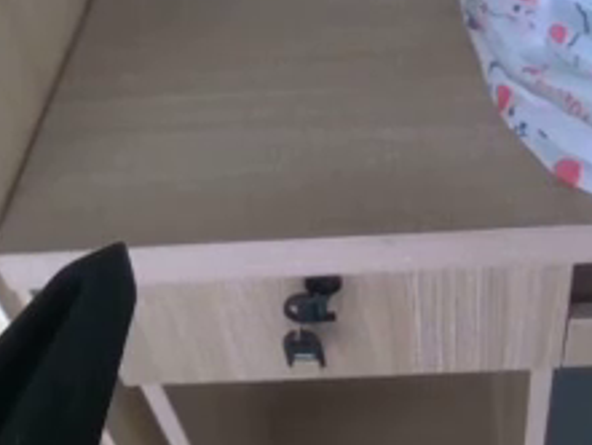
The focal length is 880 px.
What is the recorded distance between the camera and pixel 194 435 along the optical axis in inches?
25.53

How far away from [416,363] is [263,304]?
0.108 meters

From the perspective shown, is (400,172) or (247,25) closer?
(400,172)

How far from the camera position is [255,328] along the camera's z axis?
511 millimetres

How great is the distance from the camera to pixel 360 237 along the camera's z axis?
448 mm

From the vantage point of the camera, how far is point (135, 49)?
58.0 centimetres

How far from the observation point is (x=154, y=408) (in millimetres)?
606

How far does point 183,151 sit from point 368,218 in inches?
4.71

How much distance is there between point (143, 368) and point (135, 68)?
187mm

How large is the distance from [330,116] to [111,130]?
0.422ft

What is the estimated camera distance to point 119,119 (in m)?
0.536

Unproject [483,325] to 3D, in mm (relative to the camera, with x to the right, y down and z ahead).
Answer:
(112, 62, 504)

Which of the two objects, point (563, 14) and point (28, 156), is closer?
point (563, 14)

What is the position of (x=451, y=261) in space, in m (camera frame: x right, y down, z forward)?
(0.083, 0.022, 0.451)

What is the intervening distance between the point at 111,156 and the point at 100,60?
0.305ft

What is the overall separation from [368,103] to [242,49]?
0.320ft

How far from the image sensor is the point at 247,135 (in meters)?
0.512

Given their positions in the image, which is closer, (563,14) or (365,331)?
(563,14)

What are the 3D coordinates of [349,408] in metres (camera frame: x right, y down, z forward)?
(0.065, 0.215, 0.983)

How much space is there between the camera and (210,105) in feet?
1.753

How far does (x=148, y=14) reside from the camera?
23.87 inches
